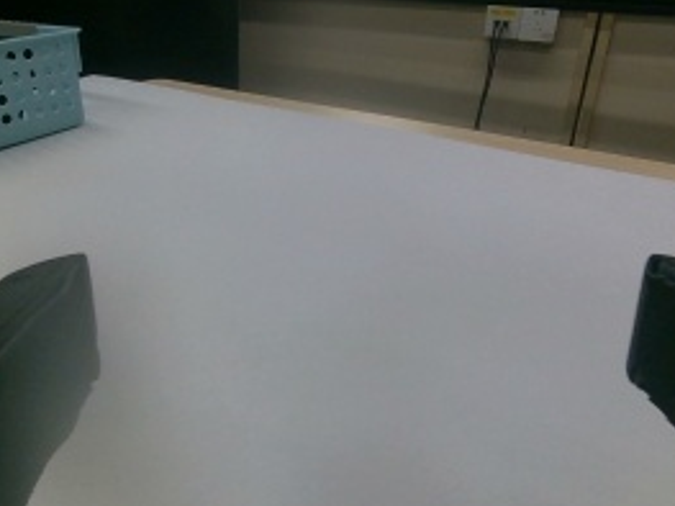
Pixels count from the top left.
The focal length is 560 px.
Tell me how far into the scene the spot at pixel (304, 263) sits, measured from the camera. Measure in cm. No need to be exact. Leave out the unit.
29
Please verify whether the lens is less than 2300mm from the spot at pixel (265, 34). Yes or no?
yes
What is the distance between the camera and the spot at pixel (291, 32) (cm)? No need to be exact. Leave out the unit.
165
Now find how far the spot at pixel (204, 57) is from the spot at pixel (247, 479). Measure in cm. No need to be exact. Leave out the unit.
126
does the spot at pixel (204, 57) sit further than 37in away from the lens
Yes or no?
yes
